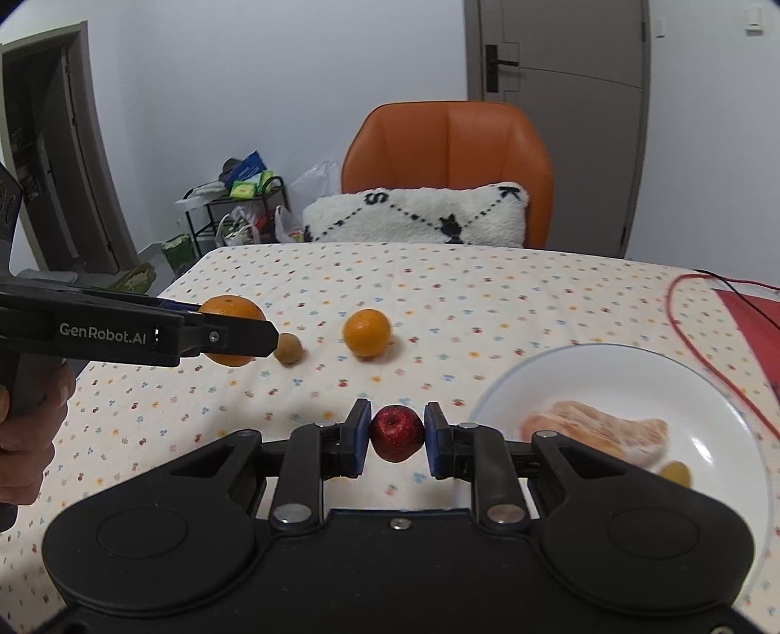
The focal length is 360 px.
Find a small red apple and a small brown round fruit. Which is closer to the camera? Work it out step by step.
Small red apple: at (396, 432), depth ≈ 11.7 cm
Small brown round fruit: at (288, 348), depth ≈ 28.7 cm
Depths: 11.7 < 28.7
Closer: small red apple
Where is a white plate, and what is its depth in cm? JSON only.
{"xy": [561, 361], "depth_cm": 22.9}
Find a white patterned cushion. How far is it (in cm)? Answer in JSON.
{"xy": [419, 217], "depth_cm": 73.2}
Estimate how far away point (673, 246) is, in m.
1.151
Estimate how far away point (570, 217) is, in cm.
168.6
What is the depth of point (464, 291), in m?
0.368
